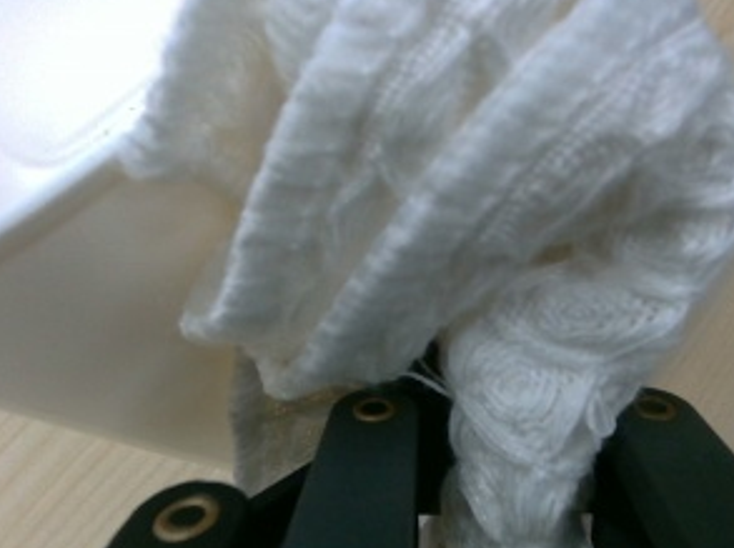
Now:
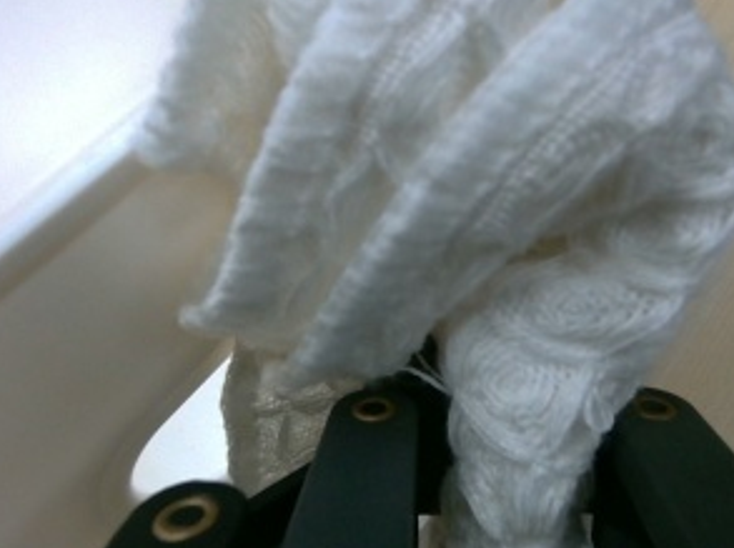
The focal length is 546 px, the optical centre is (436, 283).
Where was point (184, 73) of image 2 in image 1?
moved
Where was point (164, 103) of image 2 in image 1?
moved
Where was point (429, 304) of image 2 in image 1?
moved
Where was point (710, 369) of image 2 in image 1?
out of view
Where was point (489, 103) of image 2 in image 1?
moved
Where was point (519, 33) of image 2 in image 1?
moved
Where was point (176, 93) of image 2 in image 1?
moved
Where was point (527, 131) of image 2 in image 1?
moved
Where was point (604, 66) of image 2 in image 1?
moved
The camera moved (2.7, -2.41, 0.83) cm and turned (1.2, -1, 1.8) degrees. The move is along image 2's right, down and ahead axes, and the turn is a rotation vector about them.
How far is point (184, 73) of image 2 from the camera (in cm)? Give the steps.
Match in image 1: it moved, so can't triangulate
Estimated depth ≈ 7.5 cm
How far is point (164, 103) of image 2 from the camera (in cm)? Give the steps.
Match in image 1: it moved, so can't triangulate
Estimated depth ≈ 7.7 cm
